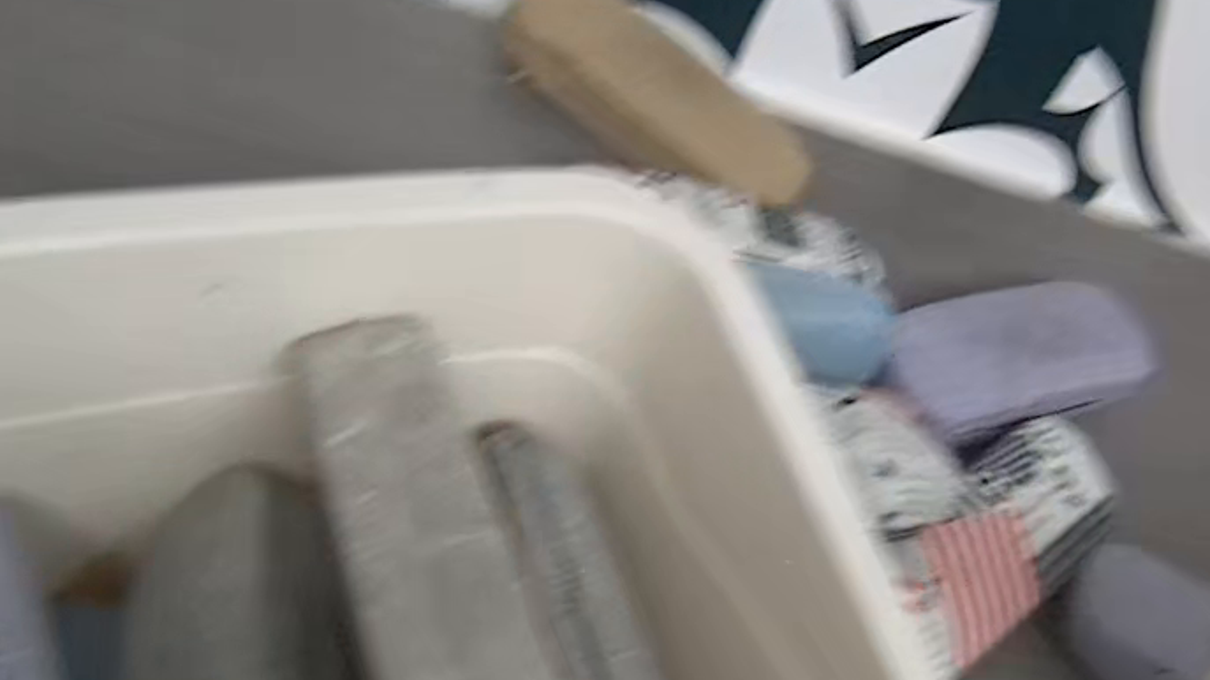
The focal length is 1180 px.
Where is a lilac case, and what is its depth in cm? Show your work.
Position in the image: (1041, 349)
Opposite edges: (996, 292), (1035, 416)
Span in pixels = √((1035 − 996)² + (416 − 292)²) = 130 px
Physical span ≈ 5.7 cm
Distance from the camera = focal length × physical span ÷ span in pixels = 1180 × 5.7 ÷ 130 = 51.7 cm
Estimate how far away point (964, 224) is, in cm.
64.8
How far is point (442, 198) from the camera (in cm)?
28.6
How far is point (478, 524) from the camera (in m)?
0.25
